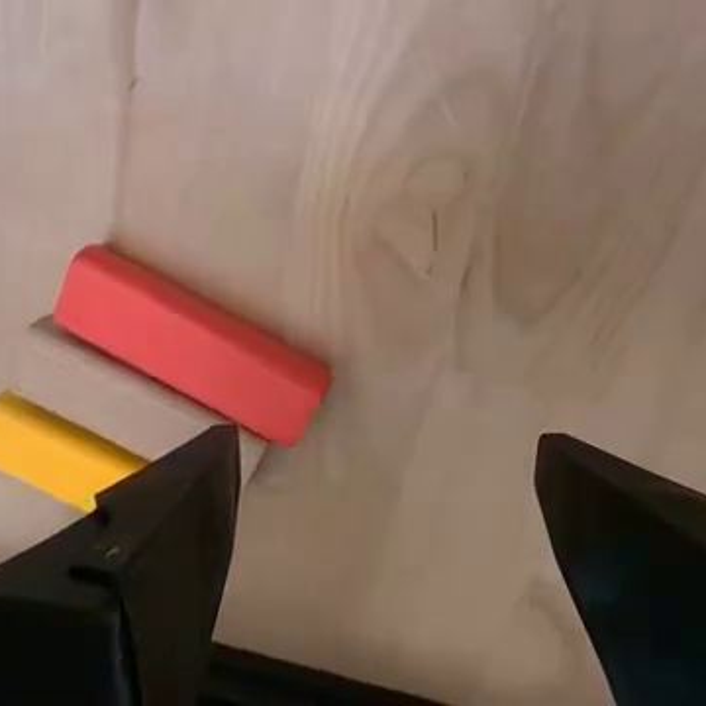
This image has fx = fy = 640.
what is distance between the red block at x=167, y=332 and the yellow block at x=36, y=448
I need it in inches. Roughly 2.5 inches.
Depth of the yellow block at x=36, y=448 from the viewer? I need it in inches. That's 7.7 inches.
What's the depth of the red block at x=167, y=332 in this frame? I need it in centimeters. I'd estimate 17.4 centimeters.
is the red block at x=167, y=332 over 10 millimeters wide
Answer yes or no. yes
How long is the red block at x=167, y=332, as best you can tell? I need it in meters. 0.077 meters, roughly.
